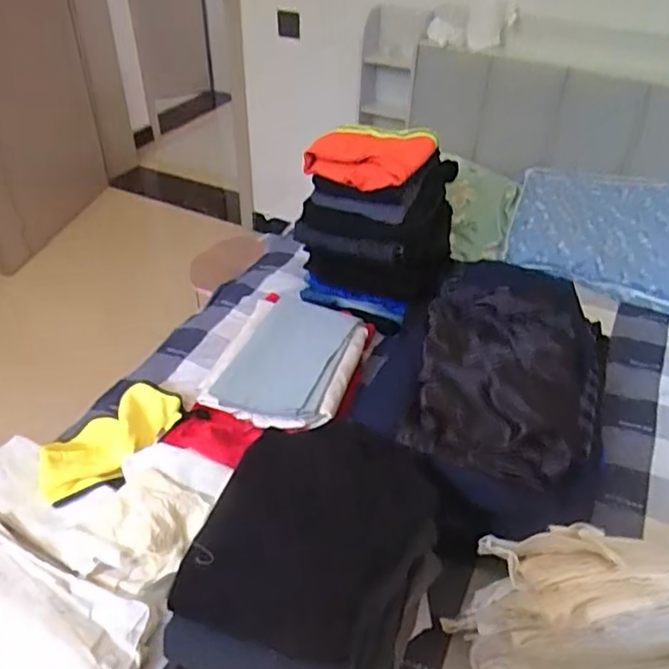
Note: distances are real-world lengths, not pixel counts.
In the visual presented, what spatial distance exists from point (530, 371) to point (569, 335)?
0.458ft

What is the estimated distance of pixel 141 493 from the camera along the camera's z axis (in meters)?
1.007

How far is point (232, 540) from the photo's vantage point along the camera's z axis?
0.767m

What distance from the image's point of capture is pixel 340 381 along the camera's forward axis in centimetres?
119.3

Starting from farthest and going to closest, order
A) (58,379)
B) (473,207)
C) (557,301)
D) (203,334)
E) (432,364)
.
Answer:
(58,379), (473,207), (203,334), (557,301), (432,364)

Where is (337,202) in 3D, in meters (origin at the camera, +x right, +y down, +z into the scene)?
(0.006, -0.278, 1.290)

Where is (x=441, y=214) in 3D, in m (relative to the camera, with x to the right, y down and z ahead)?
(0.259, -0.290, 1.481)

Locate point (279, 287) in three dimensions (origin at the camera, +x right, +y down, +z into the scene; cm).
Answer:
(-13.9, -12.0, 154.8)

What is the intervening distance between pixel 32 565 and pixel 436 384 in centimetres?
66.1

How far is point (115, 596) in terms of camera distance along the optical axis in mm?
889

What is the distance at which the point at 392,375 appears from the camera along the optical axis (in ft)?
3.460

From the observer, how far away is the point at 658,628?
2.406 ft

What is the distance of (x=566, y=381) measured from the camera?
1015mm

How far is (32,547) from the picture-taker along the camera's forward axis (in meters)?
0.939

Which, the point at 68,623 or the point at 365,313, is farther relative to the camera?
the point at 365,313

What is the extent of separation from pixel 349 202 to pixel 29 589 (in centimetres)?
89.2

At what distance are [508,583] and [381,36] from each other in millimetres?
1671

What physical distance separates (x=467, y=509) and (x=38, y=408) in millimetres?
1687

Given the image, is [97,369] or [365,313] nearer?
[365,313]

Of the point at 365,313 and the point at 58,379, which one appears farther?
the point at 58,379

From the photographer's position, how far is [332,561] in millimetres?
731

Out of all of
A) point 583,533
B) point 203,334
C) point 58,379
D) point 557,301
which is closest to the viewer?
point 583,533

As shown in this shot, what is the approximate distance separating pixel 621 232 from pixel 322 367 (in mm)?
917
